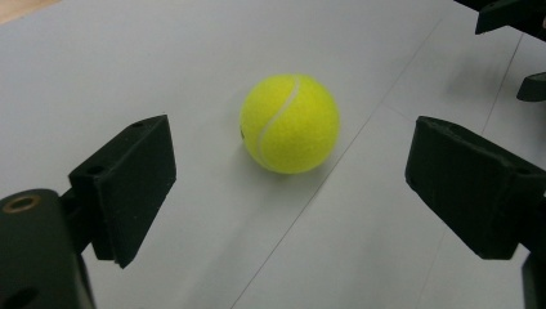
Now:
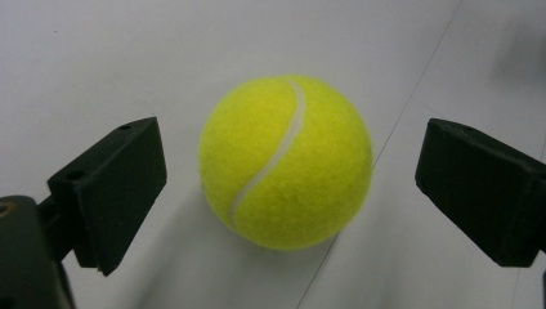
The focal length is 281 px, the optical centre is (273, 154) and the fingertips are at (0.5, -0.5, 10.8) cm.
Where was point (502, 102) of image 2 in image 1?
[451, 109]
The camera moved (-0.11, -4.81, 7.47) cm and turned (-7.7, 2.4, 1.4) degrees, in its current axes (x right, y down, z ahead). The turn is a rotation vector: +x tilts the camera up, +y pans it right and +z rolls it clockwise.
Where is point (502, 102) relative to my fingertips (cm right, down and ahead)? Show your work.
Match in image 1: (451, 109)
Lens distortion: small
Corrected for the turn = (451, 109) rotated by (7.7, -2.4, -1.4) degrees = (439, 67)
Disparity in x = 439 − 502 = -63 px
Pixels from centre = 439 − 273 = 166 px
Depth = (focal length × move right − pixels from centre × move ahead) ÷ disparity = (281 × (-0.11) − 166 × 7.47) ÷ (-63) = (-30.91 − 1240.02) ÷ (-63) = -1270.93 ÷ (-63) = 20.2 cm
Right of the camera ≈ 16.7 cm
Down from the camera ≈ -3.8 cm
From the fingertips = (right, down, depth) − fingertips = (16.7, -3.8, 20.2) − (0.5, -0.5, 10.8) = (16.2, -3.3, 9.4) cm
Is that point where the fingertips would close? no
